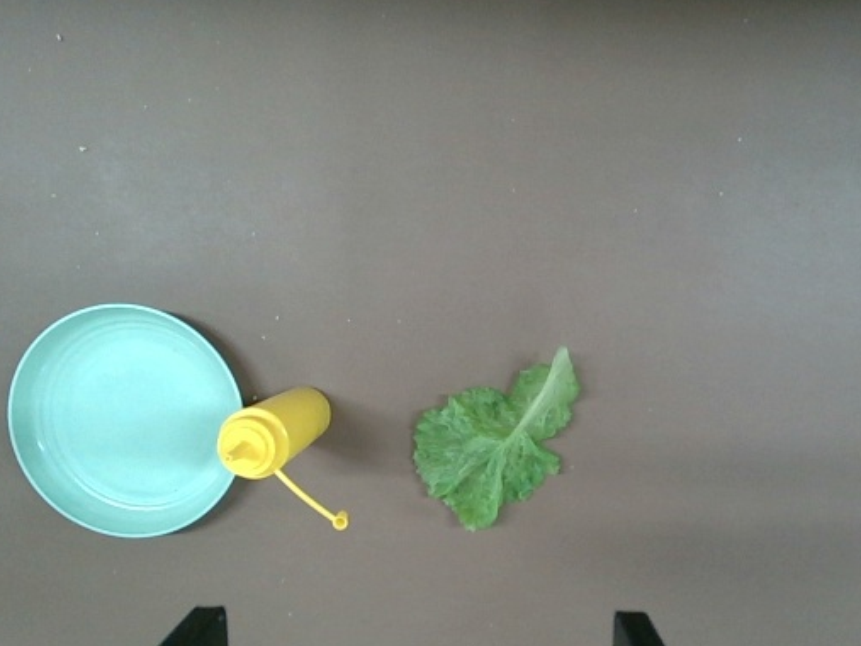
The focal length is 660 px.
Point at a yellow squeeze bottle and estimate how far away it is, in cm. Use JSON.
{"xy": [267, 434], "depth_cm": 42.1}
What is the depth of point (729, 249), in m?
0.55
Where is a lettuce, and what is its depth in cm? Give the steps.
Position in the image: (483, 459)
Opposite edges: (424, 482), (569, 417)
Size in pixels = √((569 - 424)² + (482 - 417)²) = 159 px
Actual size ≈ 13.7 cm
Depth = focal length · actual size / size in pixels = 660 · 13.7 / 159 = 56.9 cm
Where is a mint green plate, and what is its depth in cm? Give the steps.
Position in the image: (123, 396)
Opposite edges: (109, 535), (135, 307)
Size in pixels = √((135 - 109)² + (535 - 307)²) = 229 px
Actual size ≈ 19.7 cm
Depth = focal length · actual size / size in pixels = 660 · 19.7 / 229 = 56.8 cm
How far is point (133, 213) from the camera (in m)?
0.55
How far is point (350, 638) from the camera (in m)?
0.60
